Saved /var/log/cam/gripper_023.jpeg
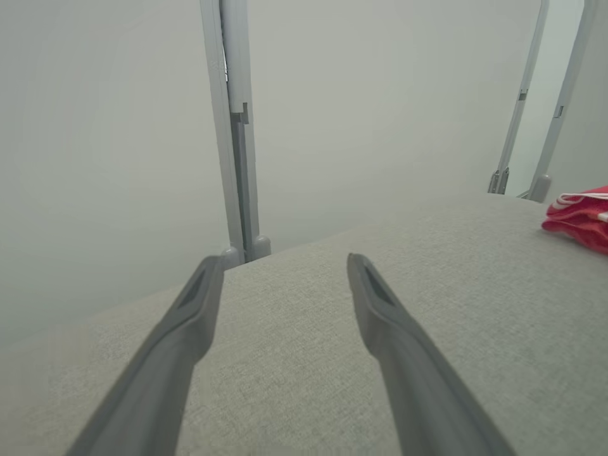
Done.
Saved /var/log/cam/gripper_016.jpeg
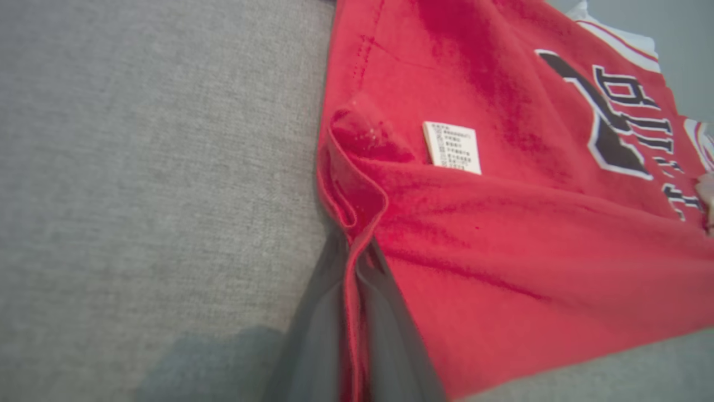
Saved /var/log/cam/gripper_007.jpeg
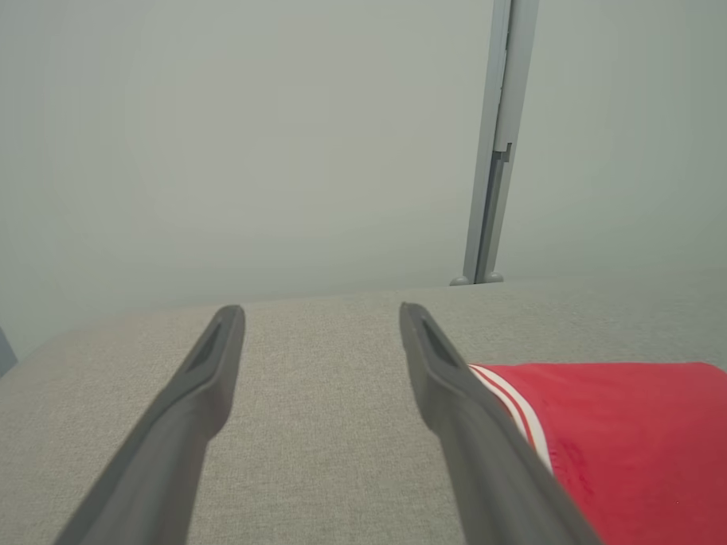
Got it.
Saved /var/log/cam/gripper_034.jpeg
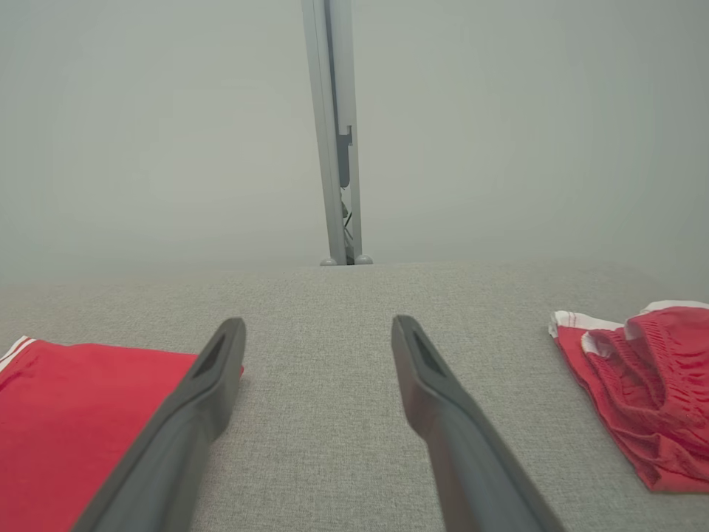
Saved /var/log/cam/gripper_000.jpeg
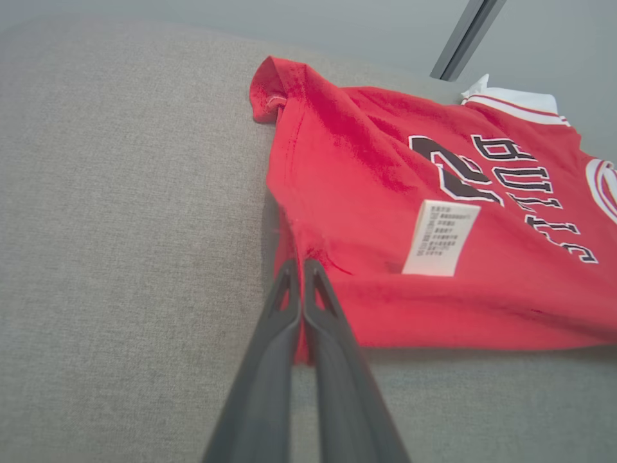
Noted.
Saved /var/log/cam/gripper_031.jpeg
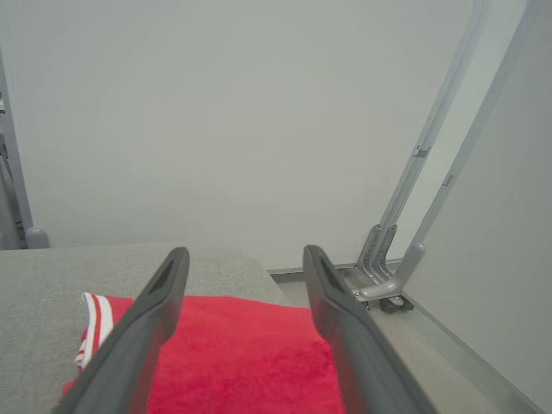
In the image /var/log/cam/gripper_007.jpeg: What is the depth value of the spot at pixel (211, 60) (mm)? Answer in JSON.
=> {"result_mm": 598}
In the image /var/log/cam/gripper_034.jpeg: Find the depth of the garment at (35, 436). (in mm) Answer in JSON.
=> {"result_mm": 209}
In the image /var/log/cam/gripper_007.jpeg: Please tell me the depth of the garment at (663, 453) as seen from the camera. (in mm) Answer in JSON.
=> {"result_mm": 230}
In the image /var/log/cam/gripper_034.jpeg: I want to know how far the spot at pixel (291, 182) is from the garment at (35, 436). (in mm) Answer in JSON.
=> {"result_mm": 597}
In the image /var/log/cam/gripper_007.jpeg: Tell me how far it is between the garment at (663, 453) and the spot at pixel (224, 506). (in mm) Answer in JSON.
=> {"result_mm": 266}
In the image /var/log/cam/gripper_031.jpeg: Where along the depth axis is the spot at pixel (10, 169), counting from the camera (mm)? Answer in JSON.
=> {"result_mm": 472}
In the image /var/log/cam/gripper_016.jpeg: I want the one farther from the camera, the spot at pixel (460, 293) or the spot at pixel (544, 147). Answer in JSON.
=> {"result": "spot at pixel (544, 147)"}
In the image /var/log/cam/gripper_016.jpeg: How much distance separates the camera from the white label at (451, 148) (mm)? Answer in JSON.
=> {"result_mm": 115}
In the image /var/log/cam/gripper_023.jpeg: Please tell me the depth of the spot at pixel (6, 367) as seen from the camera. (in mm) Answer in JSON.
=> {"result_mm": 204}
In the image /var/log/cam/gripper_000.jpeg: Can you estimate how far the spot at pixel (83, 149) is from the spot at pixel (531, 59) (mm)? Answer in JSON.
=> {"result_mm": 866}
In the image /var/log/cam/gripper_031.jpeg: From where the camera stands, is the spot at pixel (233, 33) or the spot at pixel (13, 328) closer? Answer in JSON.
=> {"result": "spot at pixel (13, 328)"}
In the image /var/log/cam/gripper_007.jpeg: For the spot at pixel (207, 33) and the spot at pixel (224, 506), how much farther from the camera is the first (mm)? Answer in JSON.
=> {"result_mm": 350}
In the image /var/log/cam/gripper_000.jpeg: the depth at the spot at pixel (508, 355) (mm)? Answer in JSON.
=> {"result_mm": 222}
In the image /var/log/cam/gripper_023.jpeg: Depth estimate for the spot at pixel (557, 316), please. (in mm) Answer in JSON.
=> {"result_mm": 252}
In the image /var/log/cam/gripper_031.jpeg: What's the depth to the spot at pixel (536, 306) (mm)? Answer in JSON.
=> {"result_mm": 531}
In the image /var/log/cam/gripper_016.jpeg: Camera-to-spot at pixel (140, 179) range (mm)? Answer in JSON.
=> {"result_mm": 80}
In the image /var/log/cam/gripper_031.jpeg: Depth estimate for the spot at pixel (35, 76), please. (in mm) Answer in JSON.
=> {"result_mm": 442}
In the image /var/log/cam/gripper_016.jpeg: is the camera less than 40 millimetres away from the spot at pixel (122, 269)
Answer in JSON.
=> {"result": false}
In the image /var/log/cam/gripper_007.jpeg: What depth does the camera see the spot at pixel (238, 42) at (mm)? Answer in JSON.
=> {"result_mm": 598}
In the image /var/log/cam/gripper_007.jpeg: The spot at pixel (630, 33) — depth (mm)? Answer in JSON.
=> {"result_mm": 699}
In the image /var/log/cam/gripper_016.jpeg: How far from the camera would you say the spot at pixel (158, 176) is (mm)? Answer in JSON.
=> {"result_mm": 82}
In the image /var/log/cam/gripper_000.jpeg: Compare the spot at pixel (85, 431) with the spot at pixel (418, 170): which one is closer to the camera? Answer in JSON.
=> {"result": "spot at pixel (85, 431)"}
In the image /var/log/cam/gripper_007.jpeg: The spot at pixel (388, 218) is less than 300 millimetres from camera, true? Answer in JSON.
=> {"result": false}
